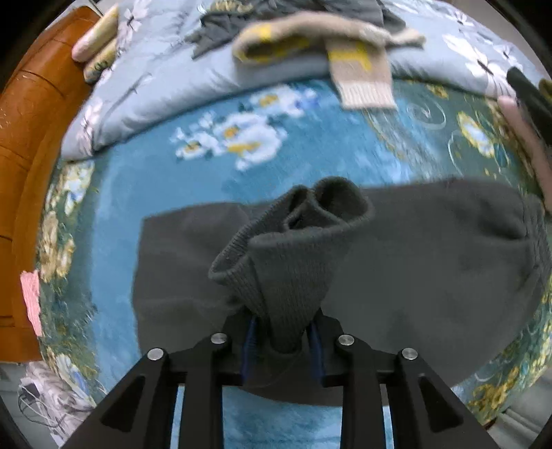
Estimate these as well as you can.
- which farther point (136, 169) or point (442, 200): point (136, 169)
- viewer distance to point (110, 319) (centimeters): 24.3
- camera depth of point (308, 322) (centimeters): 9.1
